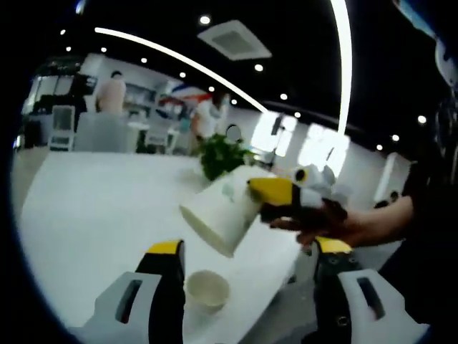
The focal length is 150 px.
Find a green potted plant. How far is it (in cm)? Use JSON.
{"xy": [222, 155], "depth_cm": 76.9}
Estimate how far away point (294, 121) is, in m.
5.130
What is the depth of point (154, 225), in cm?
41.3
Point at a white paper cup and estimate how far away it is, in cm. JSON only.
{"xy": [207, 289], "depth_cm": 19.5}
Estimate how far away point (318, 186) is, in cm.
22.2
